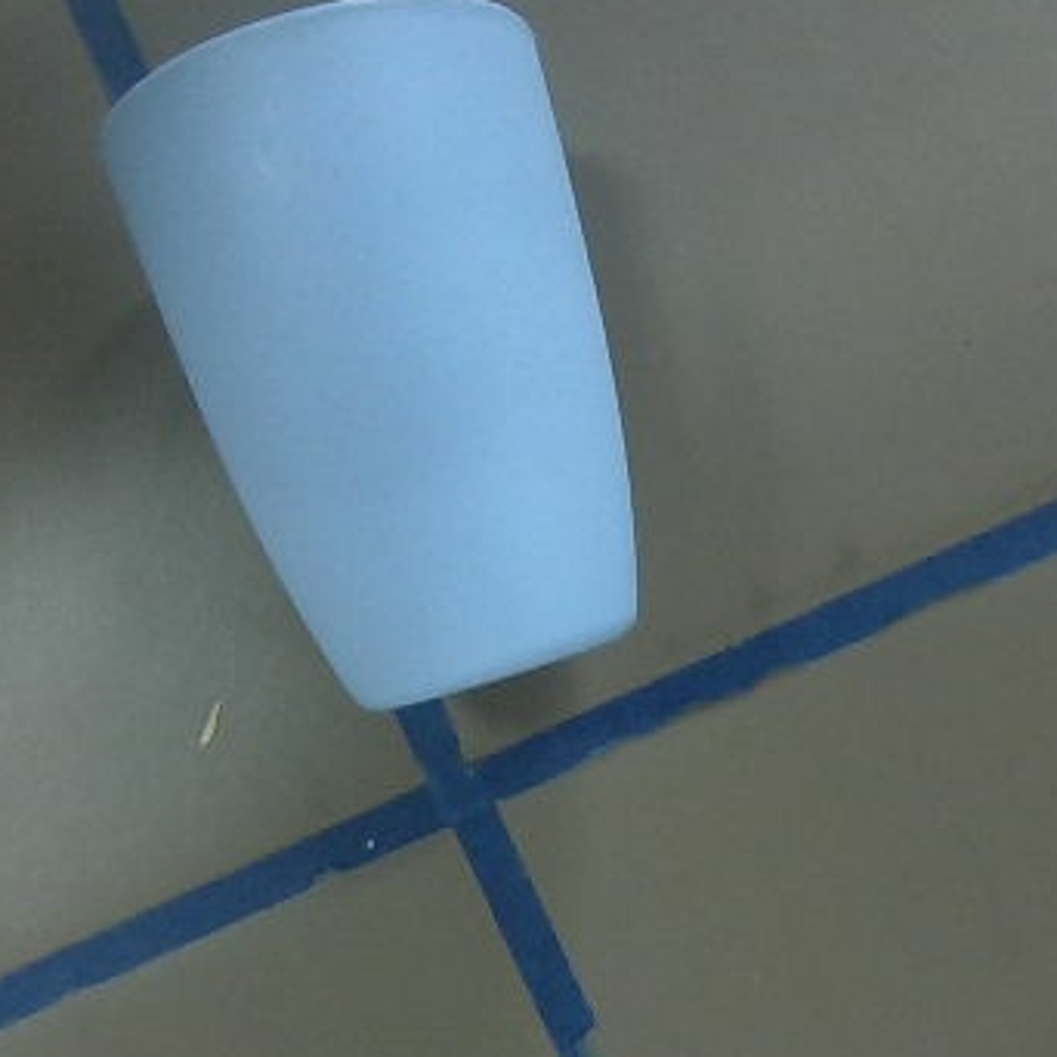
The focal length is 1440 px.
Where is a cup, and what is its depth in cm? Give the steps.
Location: (341, 177)
Endpoints: (292, 14), (501, 674)
Size in the image = √((501 − 292)² + (674 − 14)²) = 692 px
Real size ≈ 10.6 cm
Depth = focal length × real size / size in the image = 1440 × 10.6 / 692 = 22.1 cm
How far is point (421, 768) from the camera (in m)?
0.29
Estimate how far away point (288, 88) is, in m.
0.21
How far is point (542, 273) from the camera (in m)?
0.24
